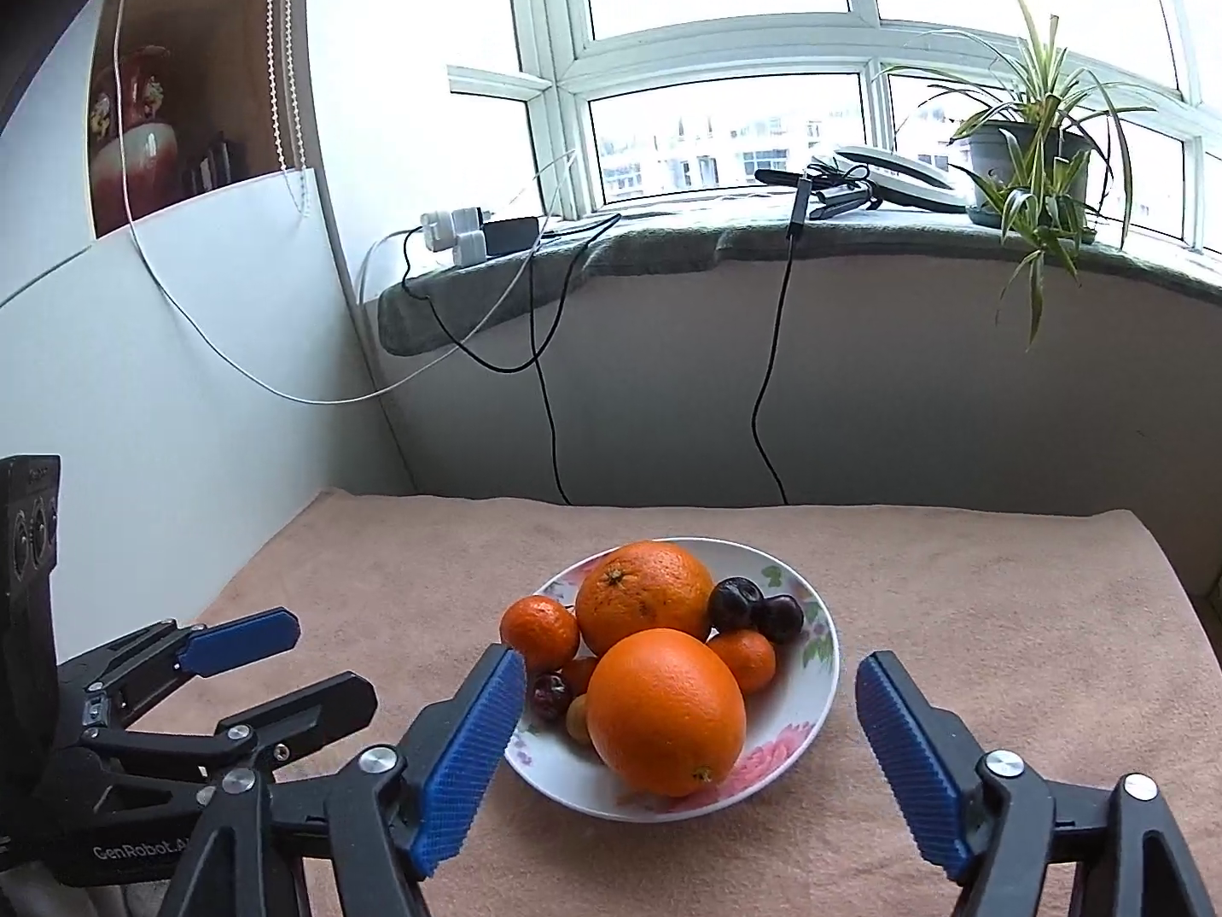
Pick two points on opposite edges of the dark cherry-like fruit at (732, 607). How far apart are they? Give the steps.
Actual span ≈ 2.9 cm
Edges: (721, 631), (746, 578)
Apparent span = √((746 − 721)² + (631 − 578)²) = 59 px
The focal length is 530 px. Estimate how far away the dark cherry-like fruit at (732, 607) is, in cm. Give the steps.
Distance = focal length × actual span / apparent span = 530 × 2.9 / 59 = 26.1 cm
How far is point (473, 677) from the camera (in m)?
0.099
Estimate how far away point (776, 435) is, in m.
0.501
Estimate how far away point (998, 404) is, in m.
0.432
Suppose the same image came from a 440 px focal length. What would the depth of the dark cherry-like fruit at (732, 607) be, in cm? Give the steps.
Distance = focal length × actual span / apparent span = 440 × 2.9 / 59 = 21.6 cm
